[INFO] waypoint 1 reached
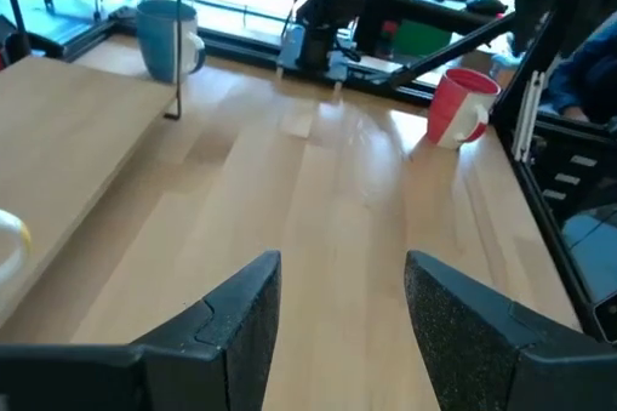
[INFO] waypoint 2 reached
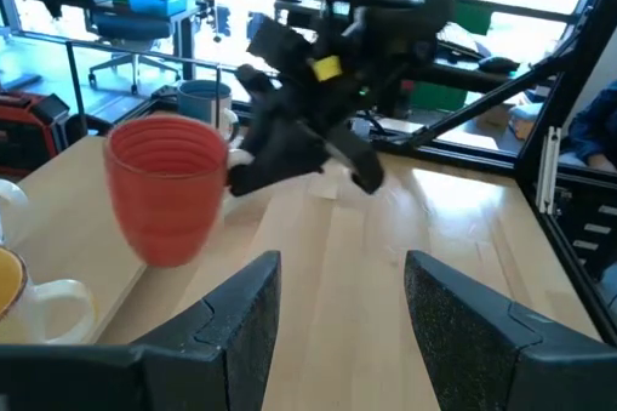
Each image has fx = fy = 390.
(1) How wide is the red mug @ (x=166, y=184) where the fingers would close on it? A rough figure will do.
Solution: Probably around 78 mm.
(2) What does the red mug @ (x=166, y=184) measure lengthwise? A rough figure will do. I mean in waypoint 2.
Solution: I'd guess 124 mm.
